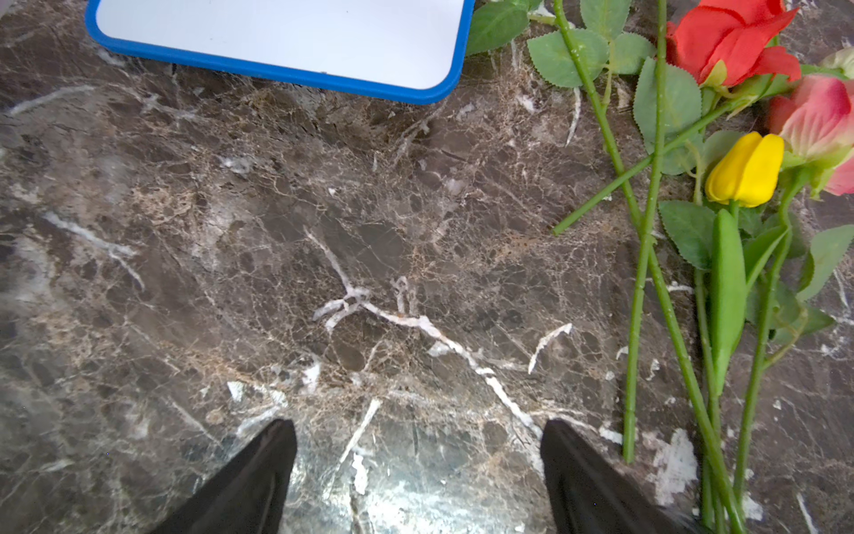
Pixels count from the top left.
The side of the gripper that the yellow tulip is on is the right.
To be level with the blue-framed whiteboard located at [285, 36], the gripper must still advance 5.4 in.
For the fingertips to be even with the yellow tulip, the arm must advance 5.5 in.
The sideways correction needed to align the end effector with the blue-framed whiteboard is 2.8 in to the left.
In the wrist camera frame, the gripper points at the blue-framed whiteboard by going up.
